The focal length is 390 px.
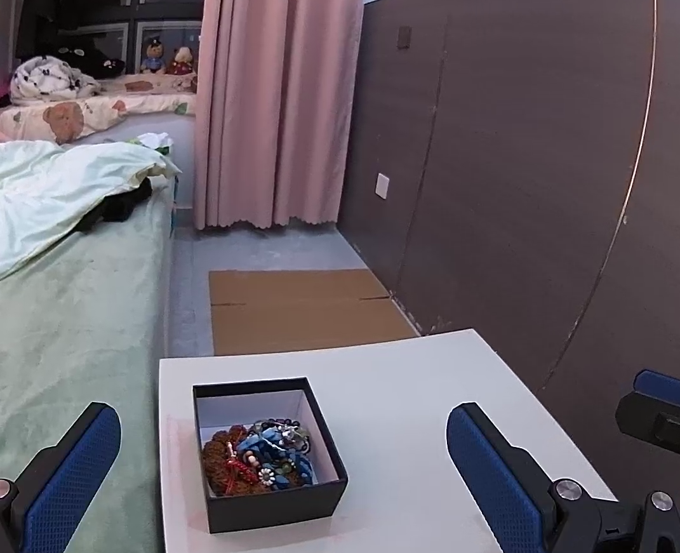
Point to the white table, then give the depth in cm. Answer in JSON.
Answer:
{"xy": [418, 548], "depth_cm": 26.3}

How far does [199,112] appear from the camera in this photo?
1.456 m

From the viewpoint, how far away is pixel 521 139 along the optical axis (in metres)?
0.862

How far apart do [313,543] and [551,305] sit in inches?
29.84

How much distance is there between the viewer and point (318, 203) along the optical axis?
6.106 feet

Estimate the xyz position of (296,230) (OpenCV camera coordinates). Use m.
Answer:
(-0.217, -0.236, 1.973)

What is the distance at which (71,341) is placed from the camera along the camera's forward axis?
391 millimetres

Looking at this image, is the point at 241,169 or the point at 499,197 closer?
the point at 499,197

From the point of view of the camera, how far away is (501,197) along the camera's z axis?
3.124 feet

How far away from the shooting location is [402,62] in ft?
4.374

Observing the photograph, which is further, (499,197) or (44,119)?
(44,119)

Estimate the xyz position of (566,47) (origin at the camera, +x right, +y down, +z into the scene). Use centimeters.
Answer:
(53.8, -51.6, 66.8)

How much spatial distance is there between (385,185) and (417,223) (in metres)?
0.290

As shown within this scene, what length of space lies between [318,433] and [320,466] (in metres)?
0.028

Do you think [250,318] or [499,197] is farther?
[250,318]

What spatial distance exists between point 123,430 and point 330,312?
1065 millimetres

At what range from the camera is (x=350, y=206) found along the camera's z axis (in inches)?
73.61

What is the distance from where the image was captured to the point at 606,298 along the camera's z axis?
66.2 centimetres
